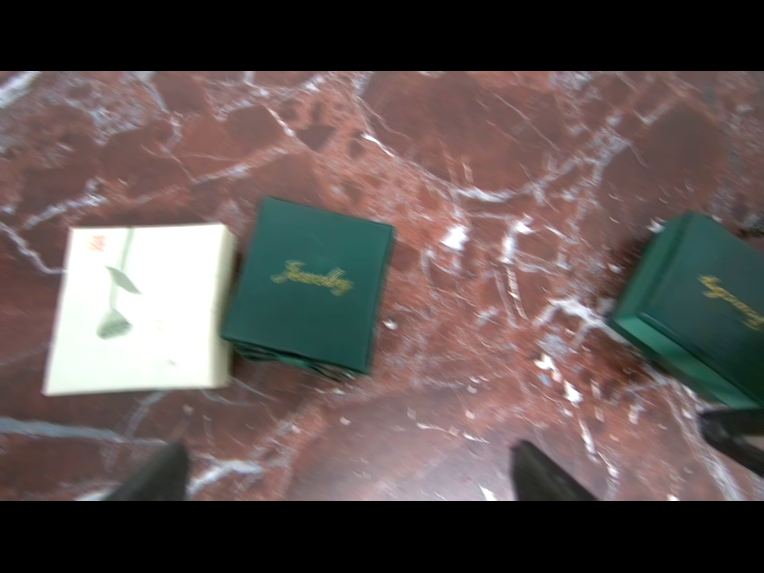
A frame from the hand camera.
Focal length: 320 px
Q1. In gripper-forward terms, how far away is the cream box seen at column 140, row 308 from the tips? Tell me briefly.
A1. 8.9 centimeters more.

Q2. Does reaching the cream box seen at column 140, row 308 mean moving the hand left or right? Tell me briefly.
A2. Looks like left.

